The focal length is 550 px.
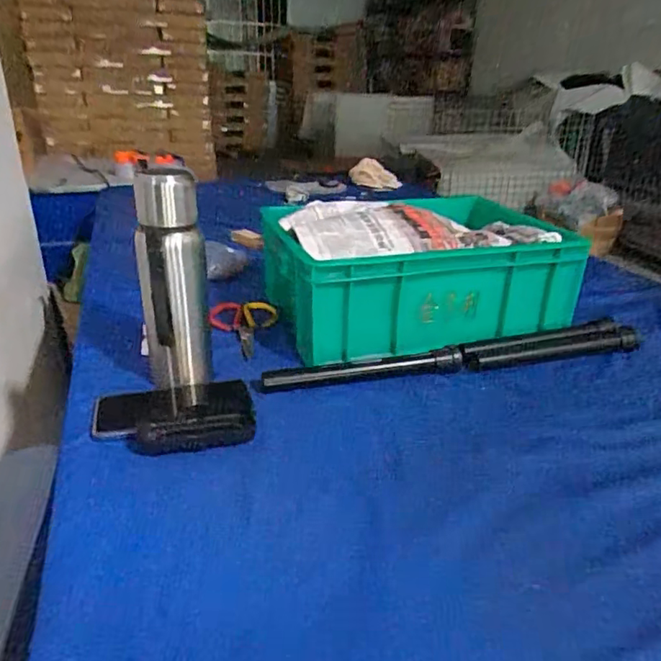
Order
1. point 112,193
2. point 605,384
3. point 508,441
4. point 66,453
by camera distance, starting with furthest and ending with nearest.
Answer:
point 112,193 → point 605,384 → point 508,441 → point 66,453

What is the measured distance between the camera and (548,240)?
72.5cm

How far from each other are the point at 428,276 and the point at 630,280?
1.701ft

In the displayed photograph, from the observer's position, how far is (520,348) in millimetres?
712

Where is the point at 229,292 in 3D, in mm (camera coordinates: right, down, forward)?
(-175, -65, 952)

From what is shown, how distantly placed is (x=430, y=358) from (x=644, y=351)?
0.929 ft

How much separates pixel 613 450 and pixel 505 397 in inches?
4.93

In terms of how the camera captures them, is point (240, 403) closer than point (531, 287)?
Yes

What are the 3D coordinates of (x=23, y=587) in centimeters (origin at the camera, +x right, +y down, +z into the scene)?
(-28.1, 23.6, 50.5)

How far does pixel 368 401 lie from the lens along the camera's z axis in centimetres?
63.1

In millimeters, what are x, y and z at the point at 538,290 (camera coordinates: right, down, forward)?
(279, -54, 738)

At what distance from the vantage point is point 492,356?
2.290ft

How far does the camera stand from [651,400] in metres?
0.628

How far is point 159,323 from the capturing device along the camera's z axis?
599 mm

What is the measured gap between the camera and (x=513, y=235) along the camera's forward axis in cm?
78.0

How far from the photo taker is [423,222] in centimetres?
76.7

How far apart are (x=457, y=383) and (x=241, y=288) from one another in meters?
0.460

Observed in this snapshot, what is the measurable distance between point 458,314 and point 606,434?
223 mm

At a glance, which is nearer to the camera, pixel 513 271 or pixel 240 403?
pixel 240 403

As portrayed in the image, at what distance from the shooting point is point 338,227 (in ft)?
2.440

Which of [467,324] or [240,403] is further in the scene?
[467,324]

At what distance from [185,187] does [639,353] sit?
58.7 centimetres

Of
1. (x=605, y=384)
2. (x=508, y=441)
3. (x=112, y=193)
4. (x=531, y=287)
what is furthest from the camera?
(x=112, y=193)
